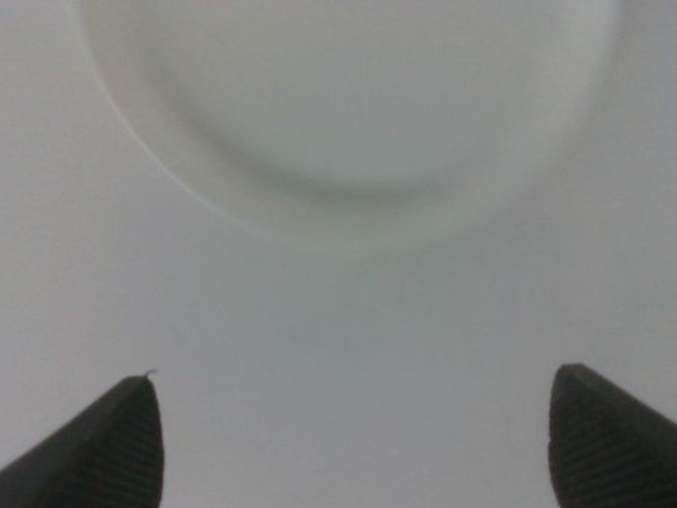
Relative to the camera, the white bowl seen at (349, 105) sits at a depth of 24.6 centimetres.
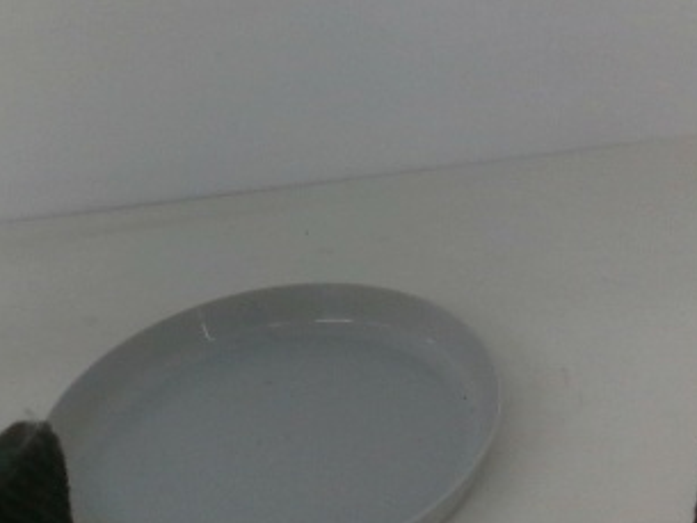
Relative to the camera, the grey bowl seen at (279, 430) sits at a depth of 42.4 centimetres.
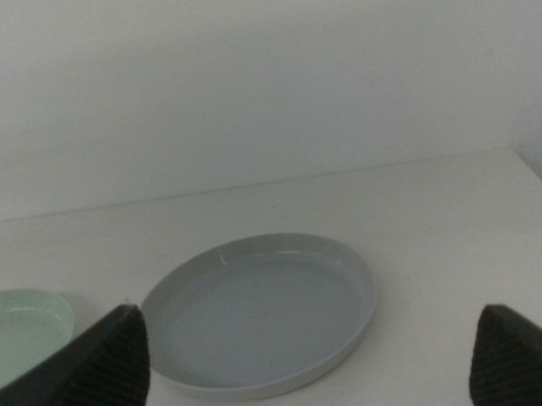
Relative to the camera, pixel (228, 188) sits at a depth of 66.2 centimetres.
